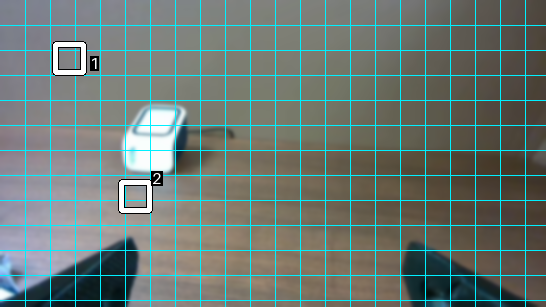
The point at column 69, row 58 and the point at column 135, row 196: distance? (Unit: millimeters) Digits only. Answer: 380
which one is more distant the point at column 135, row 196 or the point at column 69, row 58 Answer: point at column 69, row 58
